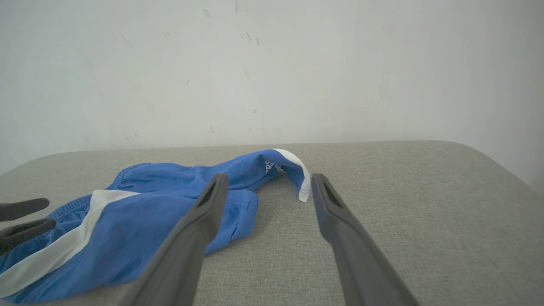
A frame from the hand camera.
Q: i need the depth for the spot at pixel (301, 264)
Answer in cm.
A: ~20.2 cm.
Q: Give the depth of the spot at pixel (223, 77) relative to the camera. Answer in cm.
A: ~48.1 cm.
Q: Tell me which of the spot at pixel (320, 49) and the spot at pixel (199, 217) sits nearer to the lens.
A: The spot at pixel (199, 217).
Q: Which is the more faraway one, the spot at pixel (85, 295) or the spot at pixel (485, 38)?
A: The spot at pixel (485, 38).
